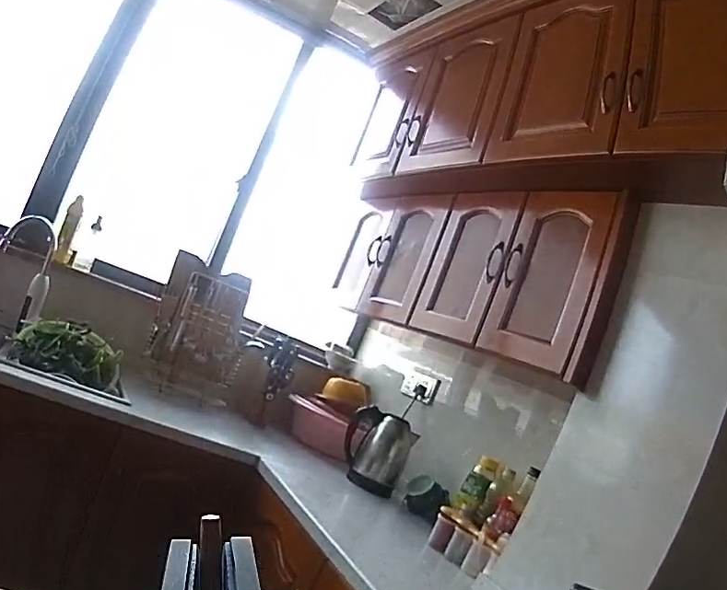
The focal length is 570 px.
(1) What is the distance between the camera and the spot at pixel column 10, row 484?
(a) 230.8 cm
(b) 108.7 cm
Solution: b
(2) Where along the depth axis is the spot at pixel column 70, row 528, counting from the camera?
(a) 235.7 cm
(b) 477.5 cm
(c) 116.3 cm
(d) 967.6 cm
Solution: c
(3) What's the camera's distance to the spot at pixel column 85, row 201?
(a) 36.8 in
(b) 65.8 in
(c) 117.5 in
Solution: b
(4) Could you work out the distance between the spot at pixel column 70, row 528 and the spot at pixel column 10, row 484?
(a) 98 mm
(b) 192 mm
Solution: b
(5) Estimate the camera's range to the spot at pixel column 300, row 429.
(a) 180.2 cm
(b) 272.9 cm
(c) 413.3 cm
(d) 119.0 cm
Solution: a
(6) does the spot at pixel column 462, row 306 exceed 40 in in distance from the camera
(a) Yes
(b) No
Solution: a
